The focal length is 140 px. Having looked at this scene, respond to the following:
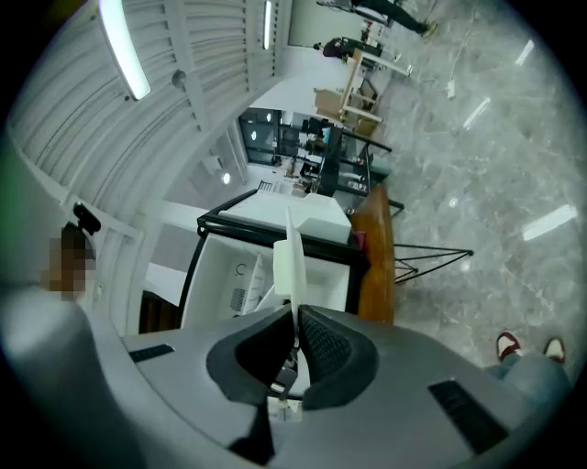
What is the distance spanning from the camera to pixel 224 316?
1.724ft

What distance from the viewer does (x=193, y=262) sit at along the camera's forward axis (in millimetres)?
422

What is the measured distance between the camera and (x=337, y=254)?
47.6 cm

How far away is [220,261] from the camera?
1.754 ft

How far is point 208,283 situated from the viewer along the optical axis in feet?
1.559

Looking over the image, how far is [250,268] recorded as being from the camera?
0.664m

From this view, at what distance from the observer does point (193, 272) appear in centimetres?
40.8

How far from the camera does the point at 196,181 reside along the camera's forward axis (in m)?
2.287

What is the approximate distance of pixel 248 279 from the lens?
64.8 centimetres
